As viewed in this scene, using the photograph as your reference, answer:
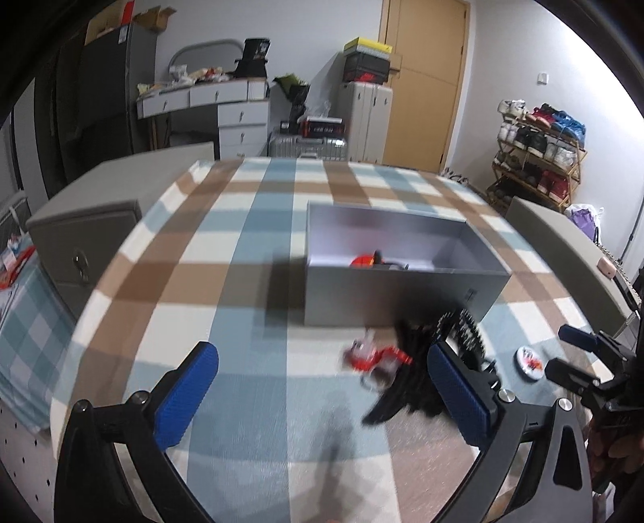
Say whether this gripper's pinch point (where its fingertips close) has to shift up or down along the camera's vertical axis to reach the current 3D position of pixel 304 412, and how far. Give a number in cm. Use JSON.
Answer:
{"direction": "down", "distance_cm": 5.5}

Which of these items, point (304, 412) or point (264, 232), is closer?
point (304, 412)

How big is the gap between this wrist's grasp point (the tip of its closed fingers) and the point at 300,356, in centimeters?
5.6

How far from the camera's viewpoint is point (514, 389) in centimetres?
15.5

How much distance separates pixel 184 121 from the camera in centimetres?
152.4

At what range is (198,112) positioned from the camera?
1495mm

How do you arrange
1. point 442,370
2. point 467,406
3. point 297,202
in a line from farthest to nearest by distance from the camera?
point 297,202, point 442,370, point 467,406

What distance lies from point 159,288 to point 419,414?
10.04 inches

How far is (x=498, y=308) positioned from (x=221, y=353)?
0.286m

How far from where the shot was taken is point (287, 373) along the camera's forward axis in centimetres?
16.5

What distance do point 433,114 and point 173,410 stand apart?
2617 millimetres

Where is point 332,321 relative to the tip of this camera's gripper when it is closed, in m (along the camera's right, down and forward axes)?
(0.008, 0.002, 0.063)

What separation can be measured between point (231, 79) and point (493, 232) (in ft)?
5.583

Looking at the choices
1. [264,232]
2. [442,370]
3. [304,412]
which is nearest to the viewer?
[442,370]

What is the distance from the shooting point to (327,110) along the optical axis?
4.847ft

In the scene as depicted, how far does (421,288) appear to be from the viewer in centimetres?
17.6

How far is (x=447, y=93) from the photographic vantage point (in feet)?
5.472

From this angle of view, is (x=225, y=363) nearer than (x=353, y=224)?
Yes

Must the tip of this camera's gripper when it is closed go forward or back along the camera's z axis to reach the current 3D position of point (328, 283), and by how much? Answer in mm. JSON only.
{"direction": "forward", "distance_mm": 36}

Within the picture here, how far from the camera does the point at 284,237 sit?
0.294m

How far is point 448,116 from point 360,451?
2690mm

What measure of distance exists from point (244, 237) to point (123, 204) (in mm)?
205

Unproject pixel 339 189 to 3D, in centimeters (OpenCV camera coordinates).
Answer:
(3.0, -15.5, 42.9)

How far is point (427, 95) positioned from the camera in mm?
1701

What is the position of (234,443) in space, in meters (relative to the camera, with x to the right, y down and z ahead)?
(-0.055, 0.104, 0.121)

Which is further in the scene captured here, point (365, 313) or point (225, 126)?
point (225, 126)

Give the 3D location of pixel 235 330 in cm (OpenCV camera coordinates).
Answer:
(-7.0, 4.5, 18.7)
